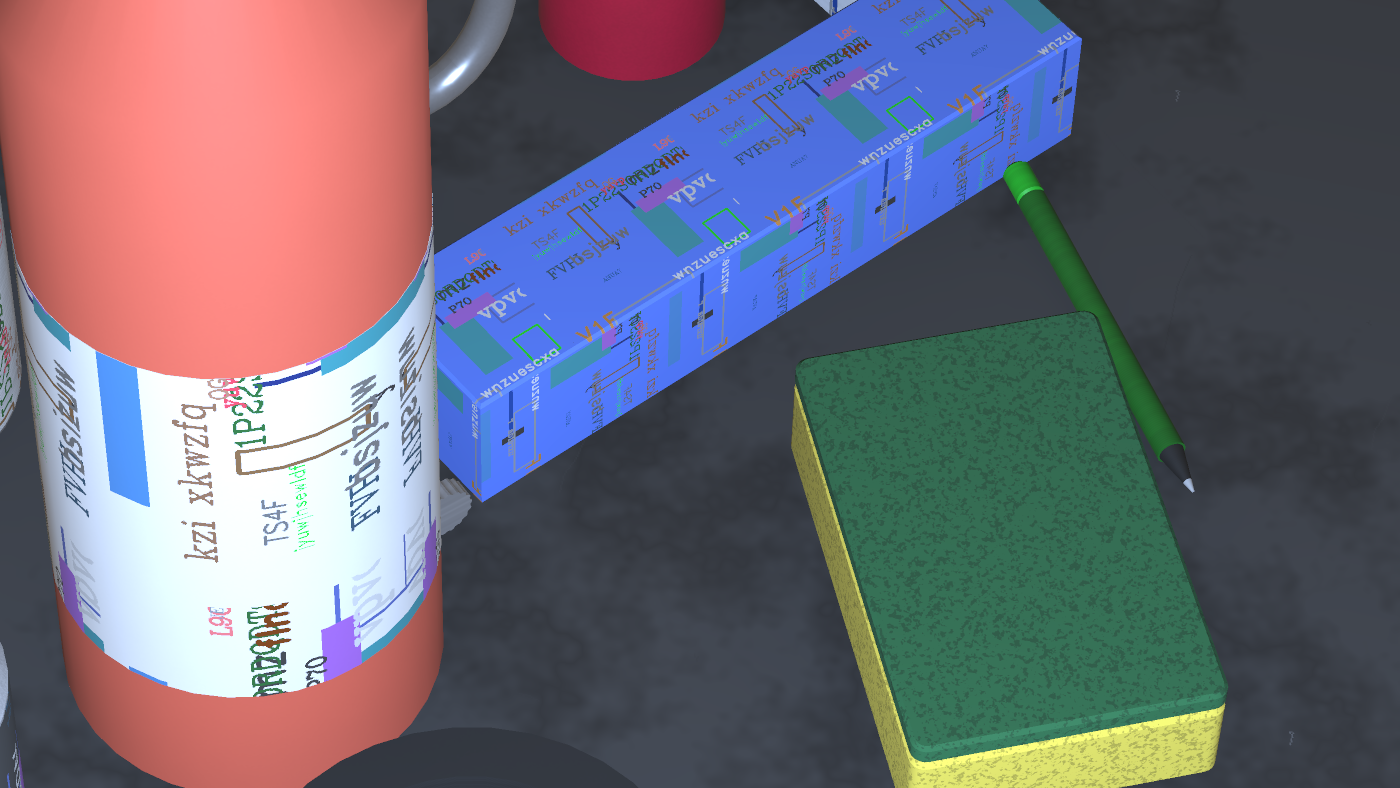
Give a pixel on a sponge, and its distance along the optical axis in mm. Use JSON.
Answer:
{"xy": [1006, 561], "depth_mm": 1242}

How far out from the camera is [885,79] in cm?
132.2

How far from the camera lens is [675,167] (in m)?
1.304

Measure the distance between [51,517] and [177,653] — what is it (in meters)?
0.041

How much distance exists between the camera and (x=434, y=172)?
135.0 cm

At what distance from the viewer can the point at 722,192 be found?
1.299 m

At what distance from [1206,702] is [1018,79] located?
0.182 m

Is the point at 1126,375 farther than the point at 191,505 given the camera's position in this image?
Yes

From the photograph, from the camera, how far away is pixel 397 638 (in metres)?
1.218

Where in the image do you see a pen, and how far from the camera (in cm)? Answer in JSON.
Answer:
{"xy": [1096, 304], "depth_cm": 132.0}

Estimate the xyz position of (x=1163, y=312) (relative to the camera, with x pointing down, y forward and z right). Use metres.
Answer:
(-0.020, 1.329, 0.113)

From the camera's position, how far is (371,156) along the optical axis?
108.3cm

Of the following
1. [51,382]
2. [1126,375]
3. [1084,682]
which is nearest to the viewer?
[51,382]

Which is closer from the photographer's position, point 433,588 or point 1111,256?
point 433,588

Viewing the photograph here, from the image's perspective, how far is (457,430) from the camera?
127.7 cm

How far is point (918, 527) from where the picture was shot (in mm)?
1247

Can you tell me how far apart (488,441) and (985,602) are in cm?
12.5

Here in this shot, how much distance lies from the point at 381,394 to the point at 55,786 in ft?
0.497

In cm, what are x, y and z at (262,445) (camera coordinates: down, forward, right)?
(1.1, 113.4, -9.1)
